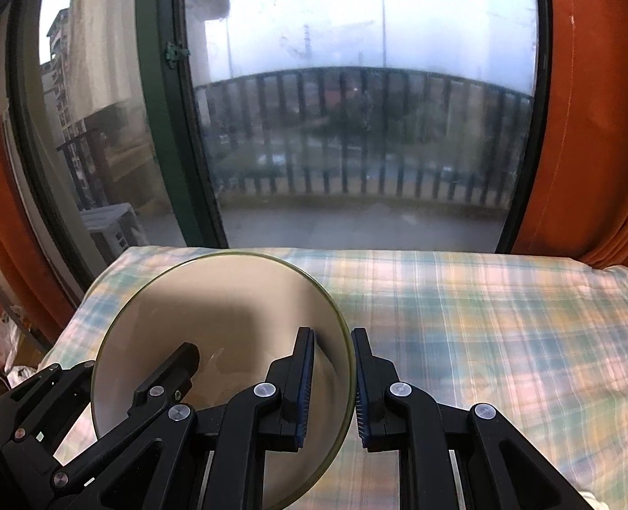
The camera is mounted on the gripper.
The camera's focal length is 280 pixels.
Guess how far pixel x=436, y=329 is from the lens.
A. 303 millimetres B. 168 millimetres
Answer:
A. 303 millimetres
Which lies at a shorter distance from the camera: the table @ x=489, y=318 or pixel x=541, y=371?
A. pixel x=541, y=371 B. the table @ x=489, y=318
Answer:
A. pixel x=541, y=371
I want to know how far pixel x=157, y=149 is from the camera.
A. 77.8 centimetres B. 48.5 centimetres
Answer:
B. 48.5 centimetres
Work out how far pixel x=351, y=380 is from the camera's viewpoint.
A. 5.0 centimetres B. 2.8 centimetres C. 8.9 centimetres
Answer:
C. 8.9 centimetres
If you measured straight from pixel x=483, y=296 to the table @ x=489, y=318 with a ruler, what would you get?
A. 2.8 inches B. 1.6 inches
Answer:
B. 1.6 inches
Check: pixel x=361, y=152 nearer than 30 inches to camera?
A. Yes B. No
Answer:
A. Yes
